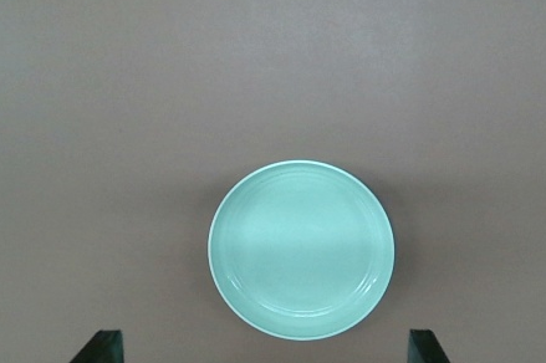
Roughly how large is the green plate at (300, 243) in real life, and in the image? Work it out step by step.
Real size: about 19.5 cm
Opposite edges: (209, 250), (393, 250)
Size in pixels = 393 - 209 = 184 px
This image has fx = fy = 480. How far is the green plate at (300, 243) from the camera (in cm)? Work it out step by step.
Distance = focal length * real size / size in pixels = 480 * 19.5 / 184 = 50.9 cm
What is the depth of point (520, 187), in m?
0.509
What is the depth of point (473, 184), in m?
0.512
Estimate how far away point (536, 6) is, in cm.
48.5
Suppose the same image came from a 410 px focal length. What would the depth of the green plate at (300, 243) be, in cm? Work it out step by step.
Distance = focal length * real size / size in pixels = 410 * 19.5 / 184 = 43.5 cm
